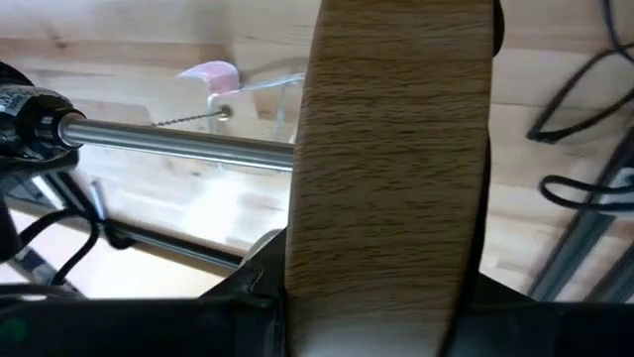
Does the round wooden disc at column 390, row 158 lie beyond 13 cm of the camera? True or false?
false

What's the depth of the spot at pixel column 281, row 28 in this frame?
approximately 30.8 cm

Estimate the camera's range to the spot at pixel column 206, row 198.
approximately 54.5 cm

